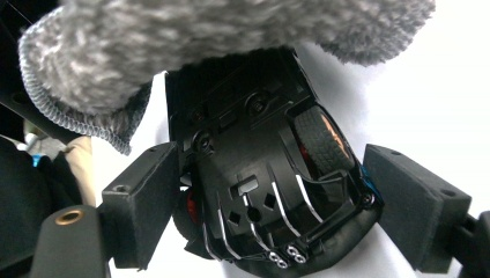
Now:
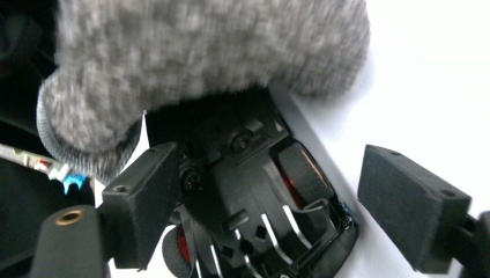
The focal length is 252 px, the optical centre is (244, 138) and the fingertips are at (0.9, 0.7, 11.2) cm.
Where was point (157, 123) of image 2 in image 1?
[174, 82]
